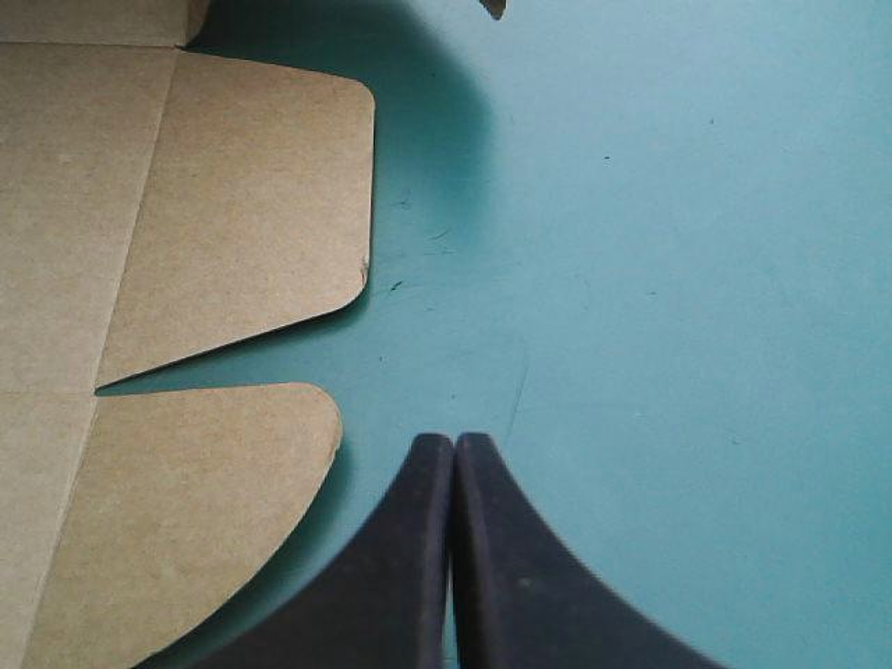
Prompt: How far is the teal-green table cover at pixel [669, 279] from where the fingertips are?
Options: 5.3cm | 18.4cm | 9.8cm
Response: 18.4cm

